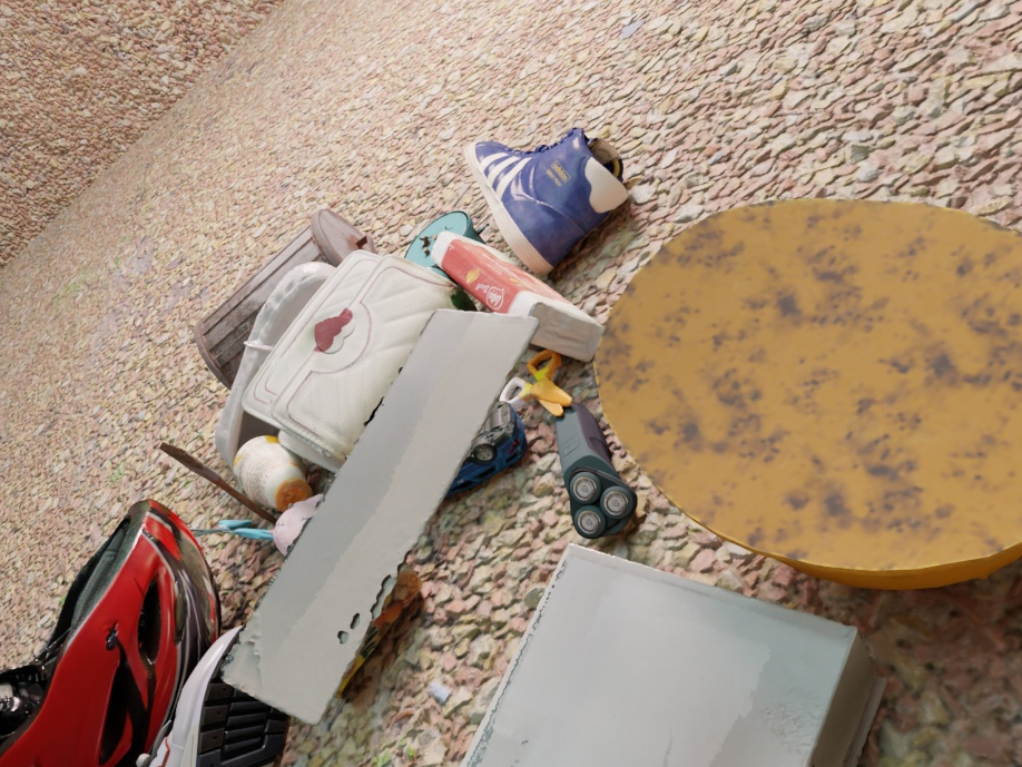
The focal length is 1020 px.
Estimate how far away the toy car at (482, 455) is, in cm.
82.9
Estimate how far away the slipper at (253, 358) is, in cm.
103.7
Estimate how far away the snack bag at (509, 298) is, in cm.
90.5
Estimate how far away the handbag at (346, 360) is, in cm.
94.4
